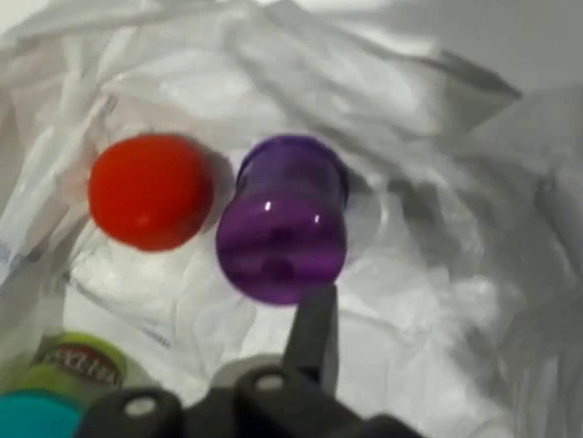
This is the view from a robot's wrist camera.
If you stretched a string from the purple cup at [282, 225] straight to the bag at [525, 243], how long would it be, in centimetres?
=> Best guess: 9.9 centimetres.
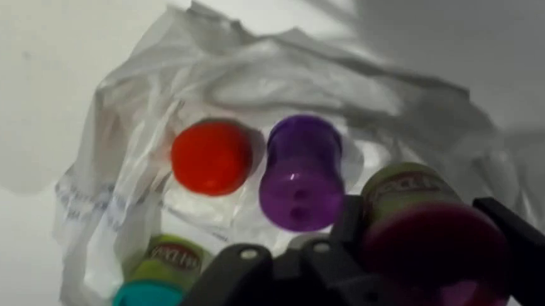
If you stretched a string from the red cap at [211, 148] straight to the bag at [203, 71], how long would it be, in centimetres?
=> Best guess: 4.1 centimetres.
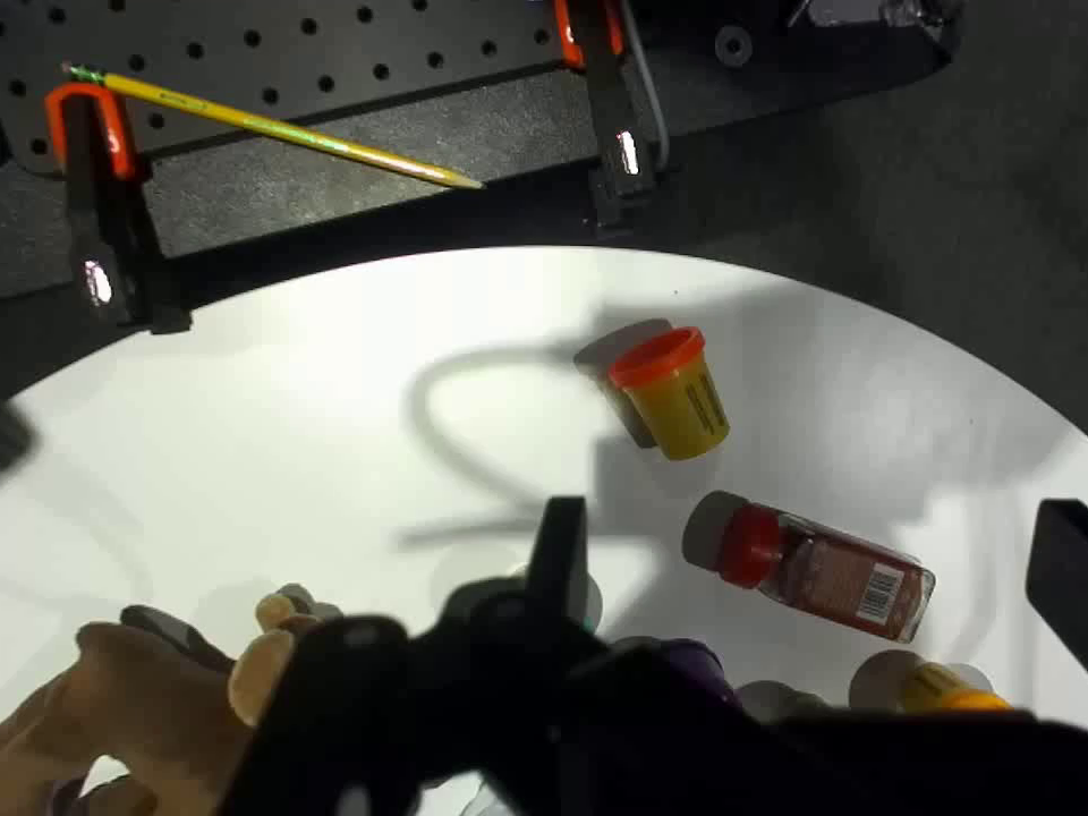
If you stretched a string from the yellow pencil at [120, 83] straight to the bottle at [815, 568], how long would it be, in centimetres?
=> Best guess: 40.2 centimetres.
